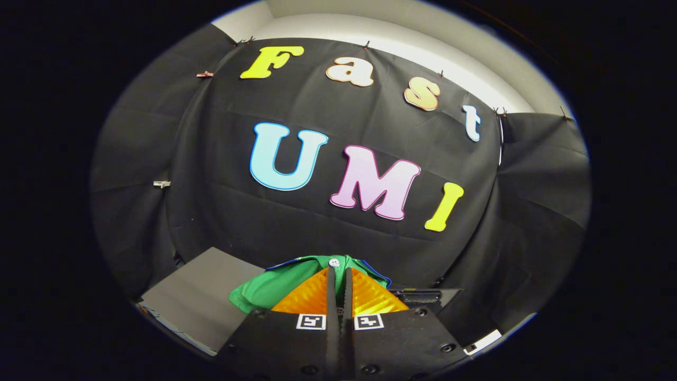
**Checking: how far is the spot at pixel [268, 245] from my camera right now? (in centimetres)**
about 82.2 cm

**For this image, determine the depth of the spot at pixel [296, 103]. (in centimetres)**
about 68.0 cm

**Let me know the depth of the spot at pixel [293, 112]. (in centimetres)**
about 69.1 cm

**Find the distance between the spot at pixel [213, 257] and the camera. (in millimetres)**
about 345 mm

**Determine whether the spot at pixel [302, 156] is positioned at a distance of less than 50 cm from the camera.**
no

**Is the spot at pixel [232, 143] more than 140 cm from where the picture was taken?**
no

